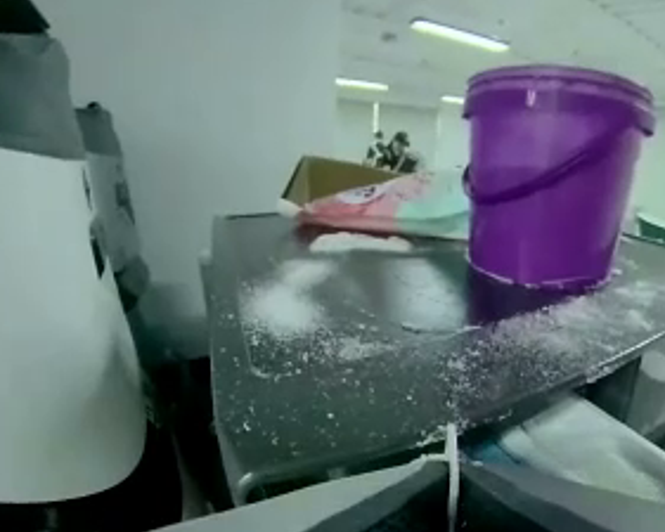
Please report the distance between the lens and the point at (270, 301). 9 in
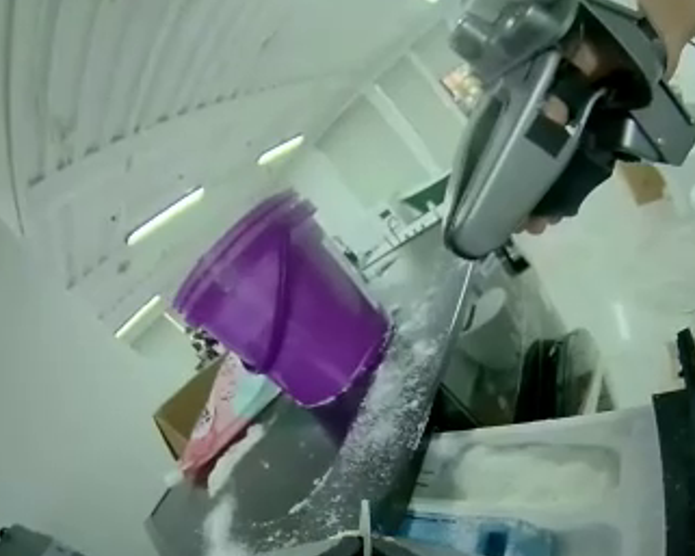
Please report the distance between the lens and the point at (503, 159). 6 in
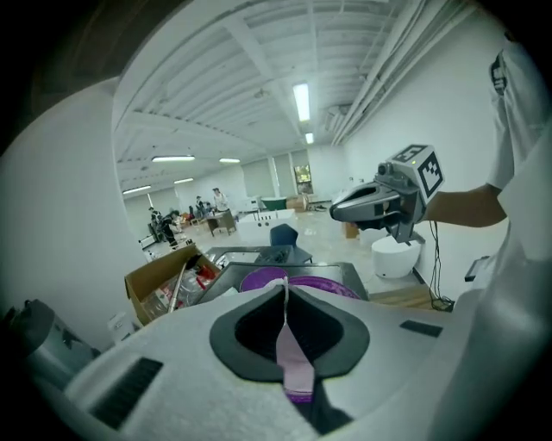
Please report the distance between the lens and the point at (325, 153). 176 in
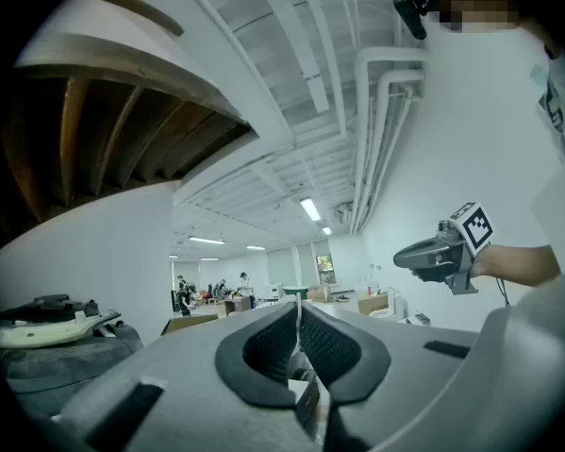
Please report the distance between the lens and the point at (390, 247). 94 in
